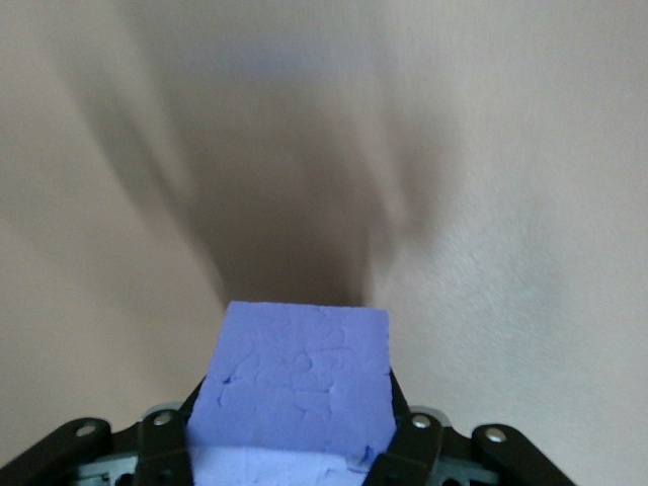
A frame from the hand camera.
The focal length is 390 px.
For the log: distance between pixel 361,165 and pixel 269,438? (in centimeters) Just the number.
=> 10.3
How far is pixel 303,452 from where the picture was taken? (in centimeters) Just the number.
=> 10.6
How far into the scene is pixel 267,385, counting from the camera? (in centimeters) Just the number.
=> 12.0
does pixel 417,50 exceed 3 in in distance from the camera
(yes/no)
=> Yes
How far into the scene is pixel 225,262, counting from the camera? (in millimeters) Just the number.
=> 187
